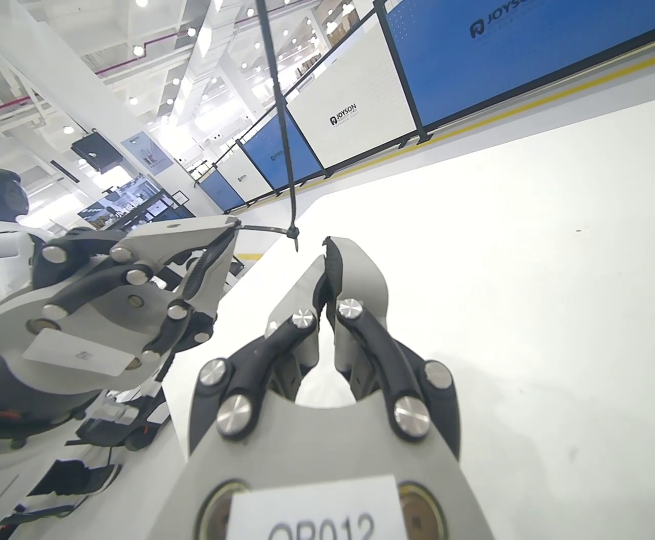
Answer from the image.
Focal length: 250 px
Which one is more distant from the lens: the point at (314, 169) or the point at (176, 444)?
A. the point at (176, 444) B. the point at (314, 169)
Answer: B
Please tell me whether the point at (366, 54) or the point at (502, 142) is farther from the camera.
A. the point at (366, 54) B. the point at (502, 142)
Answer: A
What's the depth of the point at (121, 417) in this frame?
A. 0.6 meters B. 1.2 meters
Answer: B
